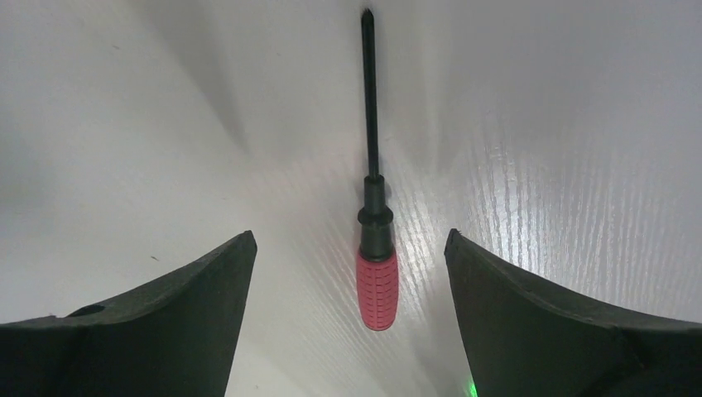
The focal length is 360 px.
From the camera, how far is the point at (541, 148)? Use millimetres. 145
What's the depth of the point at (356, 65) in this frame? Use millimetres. 128
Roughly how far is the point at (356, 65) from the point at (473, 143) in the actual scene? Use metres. 0.057
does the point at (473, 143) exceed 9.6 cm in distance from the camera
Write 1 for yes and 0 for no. 1
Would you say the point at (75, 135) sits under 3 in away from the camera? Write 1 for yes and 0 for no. 0
